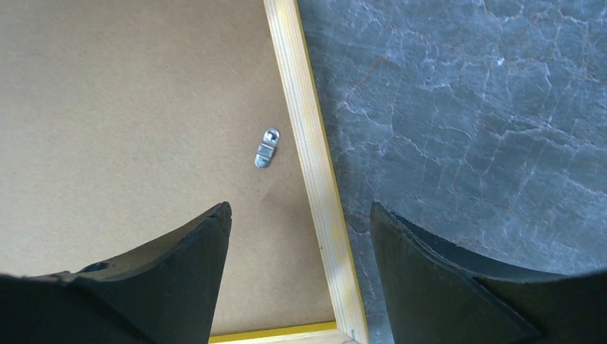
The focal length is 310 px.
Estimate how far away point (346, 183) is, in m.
0.180
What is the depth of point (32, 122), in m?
0.191
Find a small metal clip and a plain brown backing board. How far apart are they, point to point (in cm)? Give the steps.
Small metal clip: pixel (266, 148), depth ≈ 17.5 cm
Plain brown backing board: pixel (142, 96), depth ≈ 18.0 cm
Gap across the image ≈ 8.0 cm
Depth gap = 18.0 - 17.5 = 0.5 cm
Straight-line distance = √(gap across the image² + depth gap²) = √(8.0² + 0.5²) = 8.0 cm
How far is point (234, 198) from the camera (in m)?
0.182
